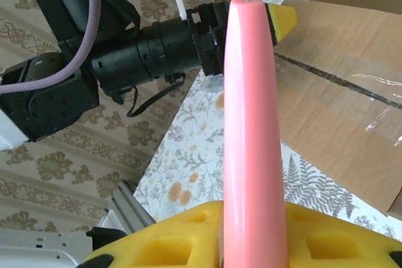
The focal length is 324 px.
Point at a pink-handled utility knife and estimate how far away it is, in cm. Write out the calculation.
Pixel: (248, 129)
Endpoints: (224, 144), (280, 142)
Size in the image = sqrt((280 - 224)^2 + (144 - 142)^2) = 56 px
True size: about 1.1 cm
Depth = focal length * true size / size in the image = 324 * 1.1 / 56 = 6.4 cm
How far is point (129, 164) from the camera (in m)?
0.801
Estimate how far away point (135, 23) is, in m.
0.314
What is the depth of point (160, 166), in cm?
70.4
